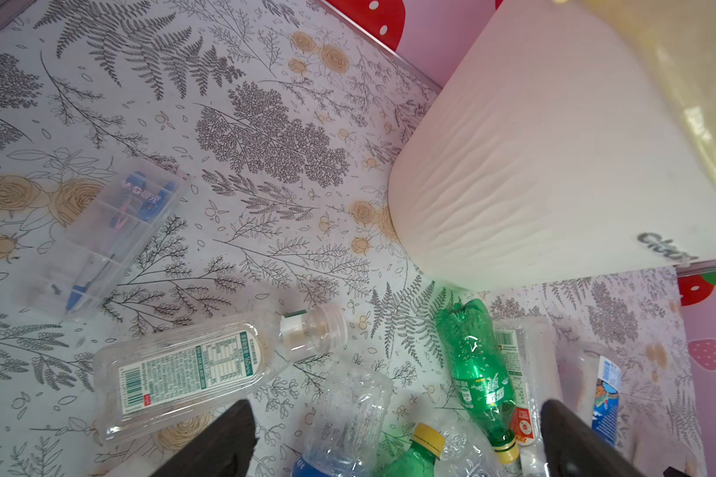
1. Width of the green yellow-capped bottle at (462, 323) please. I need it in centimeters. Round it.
The green yellow-capped bottle at (462, 323): about 6 cm.
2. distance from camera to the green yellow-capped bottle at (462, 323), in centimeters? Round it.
Its depth is about 32 cm.
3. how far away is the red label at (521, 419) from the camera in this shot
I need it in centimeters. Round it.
Around 32 cm.
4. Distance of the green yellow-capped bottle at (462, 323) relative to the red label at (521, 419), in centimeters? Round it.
About 12 cm.
